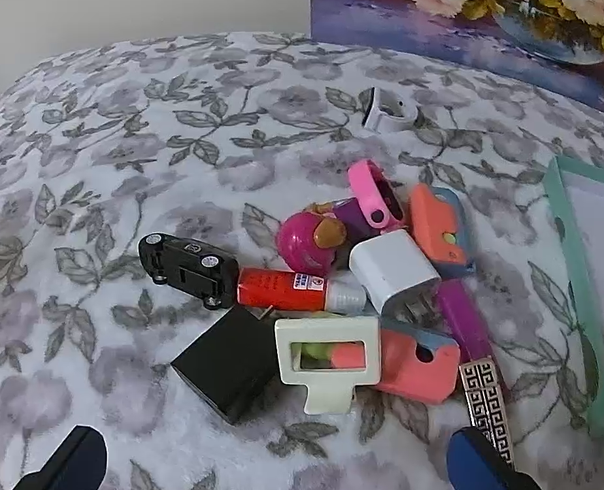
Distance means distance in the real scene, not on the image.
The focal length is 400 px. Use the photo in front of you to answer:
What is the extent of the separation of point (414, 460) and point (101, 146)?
0.386 metres

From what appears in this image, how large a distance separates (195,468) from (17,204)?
307 mm

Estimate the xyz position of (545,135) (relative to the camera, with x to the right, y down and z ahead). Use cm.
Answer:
(26.1, -12.9, 36.7)

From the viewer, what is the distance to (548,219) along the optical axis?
0.293 m

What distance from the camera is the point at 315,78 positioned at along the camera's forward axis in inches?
16.57

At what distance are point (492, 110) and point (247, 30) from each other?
0.347 m

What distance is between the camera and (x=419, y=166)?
325mm

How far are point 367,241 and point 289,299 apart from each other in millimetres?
60

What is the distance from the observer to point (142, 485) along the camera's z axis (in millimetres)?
177

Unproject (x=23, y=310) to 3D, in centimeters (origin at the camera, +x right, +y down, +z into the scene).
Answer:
(-21.0, 4.1, 24.8)

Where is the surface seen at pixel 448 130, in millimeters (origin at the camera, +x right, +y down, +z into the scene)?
(132, -107, 338)

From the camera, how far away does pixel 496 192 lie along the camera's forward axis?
309 millimetres

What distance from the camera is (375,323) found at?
7.22 inches

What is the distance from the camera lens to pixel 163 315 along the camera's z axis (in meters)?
0.243

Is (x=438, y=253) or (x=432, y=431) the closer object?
(x=432, y=431)

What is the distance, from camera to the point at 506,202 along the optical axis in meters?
0.302

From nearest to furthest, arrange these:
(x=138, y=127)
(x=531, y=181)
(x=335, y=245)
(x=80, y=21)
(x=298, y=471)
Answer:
(x=298, y=471)
(x=335, y=245)
(x=531, y=181)
(x=138, y=127)
(x=80, y=21)

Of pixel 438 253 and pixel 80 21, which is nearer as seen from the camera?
pixel 438 253

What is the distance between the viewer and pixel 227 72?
439 mm

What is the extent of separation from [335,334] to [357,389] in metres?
0.048

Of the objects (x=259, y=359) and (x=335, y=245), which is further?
(x=335, y=245)

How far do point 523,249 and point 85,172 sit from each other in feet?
1.243

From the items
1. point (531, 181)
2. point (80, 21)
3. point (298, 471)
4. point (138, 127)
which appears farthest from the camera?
point (80, 21)
